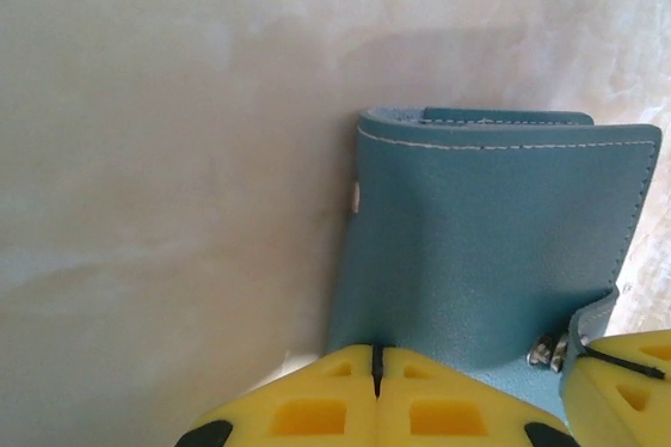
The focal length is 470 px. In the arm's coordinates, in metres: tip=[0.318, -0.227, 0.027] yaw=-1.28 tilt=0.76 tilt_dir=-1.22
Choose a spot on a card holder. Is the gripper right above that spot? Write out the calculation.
Card holder: at (502, 233)
Where the gripper would land: (338, 341)
Gap right in the picture ≈ 0.023 m
Gap up in the picture ≈ 0.028 m
Picture right, in the arm's axes = (cos(yaw), sin(yaw)) = (cos(-1.28), sin(-1.28)) = (0.287, -0.958)
Picture up, in the arm's axes = (-sin(yaw), cos(yaw)) = (0.958, 0.287)
Move = gap right · picture right + gap up · picture up = 0.023 · (0.287, -0.958) + 0.028 · (0.958, 0.287) = (0.033, -0.014) m
Goal = tip + move = (0.318, -0.227) + (0.033, -0.014) = (0.351, -0.241) m
Distance to move = √(0.033² + (-0.014)²) = 0.036 m
Lined up (within 0.02 m)? 0.036 ≥ 0.02, so no
